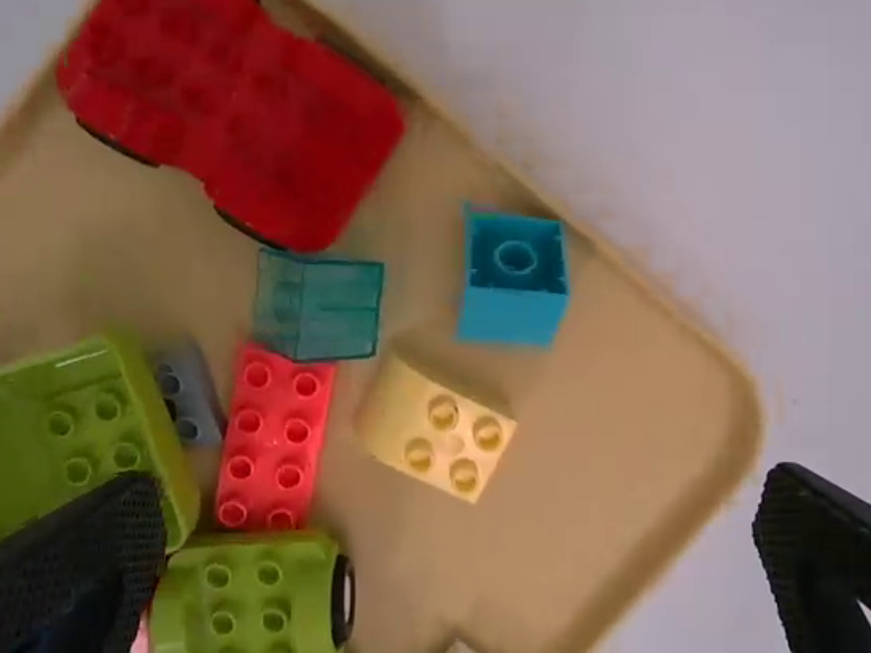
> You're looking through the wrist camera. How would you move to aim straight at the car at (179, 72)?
84 millimeters to the left and 46 millimeters up.
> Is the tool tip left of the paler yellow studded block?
No.
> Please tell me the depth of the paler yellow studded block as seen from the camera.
204 millimeters.
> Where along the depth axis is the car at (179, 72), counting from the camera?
184 millimeters.
